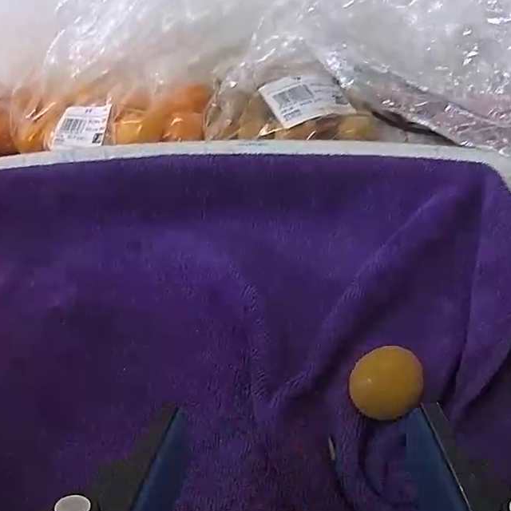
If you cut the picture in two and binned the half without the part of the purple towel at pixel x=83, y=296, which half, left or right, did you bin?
right
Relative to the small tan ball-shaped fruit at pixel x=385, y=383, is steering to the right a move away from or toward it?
toward
